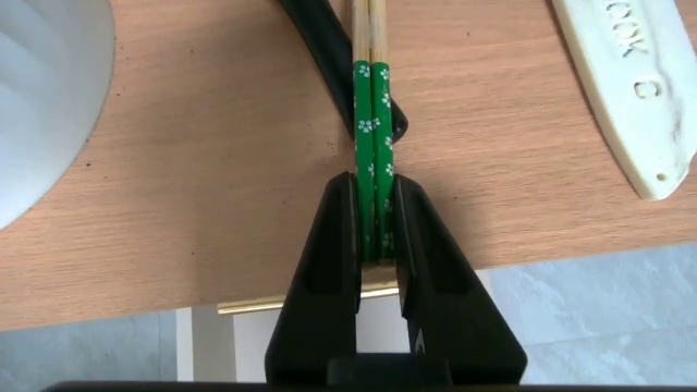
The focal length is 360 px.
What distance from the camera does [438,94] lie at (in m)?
0.149

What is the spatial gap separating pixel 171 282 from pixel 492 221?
13.2cm

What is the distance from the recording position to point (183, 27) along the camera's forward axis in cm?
16.2

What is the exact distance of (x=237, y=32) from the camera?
15.9cm

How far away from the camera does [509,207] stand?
0.142 m

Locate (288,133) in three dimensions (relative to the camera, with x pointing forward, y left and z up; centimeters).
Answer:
(15.2, 2.5, 2.6)

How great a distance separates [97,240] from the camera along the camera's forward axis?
0.150 metres

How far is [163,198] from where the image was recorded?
0.495ft

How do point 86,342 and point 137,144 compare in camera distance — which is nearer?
point 137,144

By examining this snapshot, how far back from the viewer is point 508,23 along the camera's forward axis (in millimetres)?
152

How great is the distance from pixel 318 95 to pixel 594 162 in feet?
0.383

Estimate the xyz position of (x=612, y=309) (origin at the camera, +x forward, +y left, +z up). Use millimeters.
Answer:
(887, -674, -293)

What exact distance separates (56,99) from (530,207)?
19.0 cm

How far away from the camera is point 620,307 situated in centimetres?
88.8

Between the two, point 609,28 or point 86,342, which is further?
point 86,342

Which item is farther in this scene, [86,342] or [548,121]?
[86,342]

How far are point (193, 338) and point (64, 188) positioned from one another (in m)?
0.299
